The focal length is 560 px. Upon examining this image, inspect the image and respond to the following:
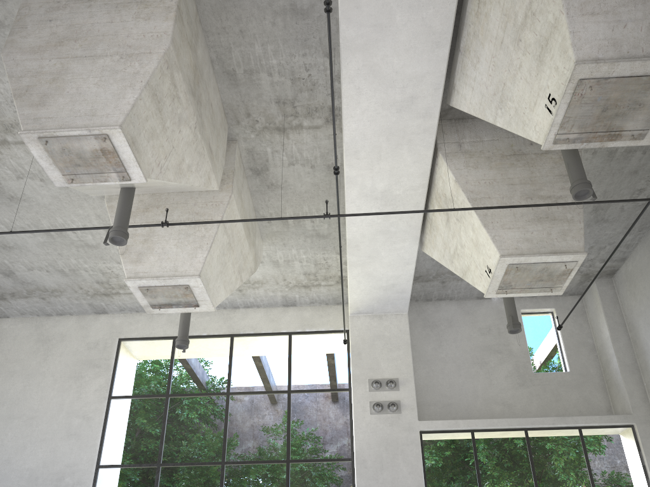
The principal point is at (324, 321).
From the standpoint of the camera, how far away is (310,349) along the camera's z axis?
29593mm

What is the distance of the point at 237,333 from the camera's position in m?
14.3

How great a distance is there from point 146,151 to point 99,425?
9.04m

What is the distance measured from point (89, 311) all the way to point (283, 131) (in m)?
8.18

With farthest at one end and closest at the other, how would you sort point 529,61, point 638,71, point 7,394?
point 7,394 → point 529,61 → point 638,71

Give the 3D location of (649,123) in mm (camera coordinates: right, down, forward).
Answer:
(3416, -2079, 5878)

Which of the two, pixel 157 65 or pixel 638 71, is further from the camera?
pixel 157 65

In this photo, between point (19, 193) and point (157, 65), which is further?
point (19, 193)

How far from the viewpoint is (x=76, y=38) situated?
20.8 ft

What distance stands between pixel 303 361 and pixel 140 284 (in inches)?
2230

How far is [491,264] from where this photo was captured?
27.0 ft

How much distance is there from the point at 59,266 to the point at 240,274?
17.3ft

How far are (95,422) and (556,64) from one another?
12.1 meters

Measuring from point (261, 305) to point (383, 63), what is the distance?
8101mm

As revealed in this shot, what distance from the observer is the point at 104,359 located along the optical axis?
1414 cm

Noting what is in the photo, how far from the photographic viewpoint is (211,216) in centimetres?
873

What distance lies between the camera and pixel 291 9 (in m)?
7.46

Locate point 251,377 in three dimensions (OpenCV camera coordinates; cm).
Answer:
(-843, 646, 6356)

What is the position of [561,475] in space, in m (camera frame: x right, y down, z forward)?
(12.66, 8.27, 29.86)

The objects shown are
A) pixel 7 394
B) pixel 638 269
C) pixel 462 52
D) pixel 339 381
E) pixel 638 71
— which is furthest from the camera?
pixel 339 381

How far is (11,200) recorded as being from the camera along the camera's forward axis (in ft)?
35.3

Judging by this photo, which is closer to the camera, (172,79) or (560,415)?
(172,79)

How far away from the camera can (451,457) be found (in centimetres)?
2998
